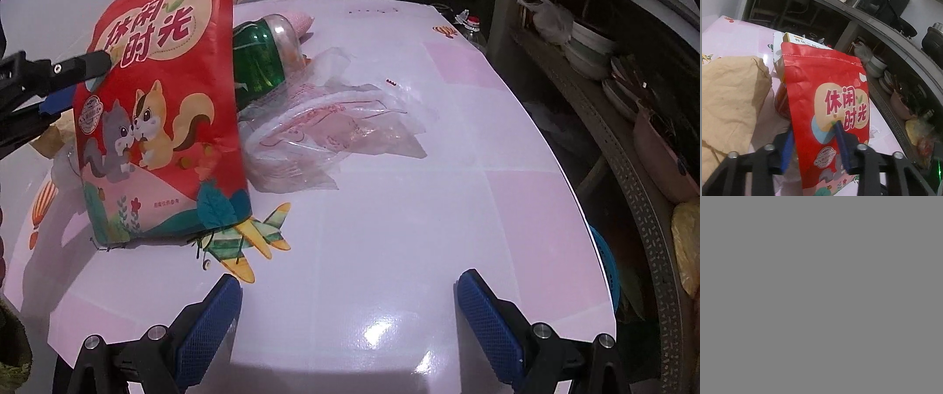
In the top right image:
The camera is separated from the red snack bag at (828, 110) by 0.122 m.
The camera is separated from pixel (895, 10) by 0.651 m.
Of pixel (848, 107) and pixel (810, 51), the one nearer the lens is pixel (810, 51).
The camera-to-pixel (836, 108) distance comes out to 0.129 m.
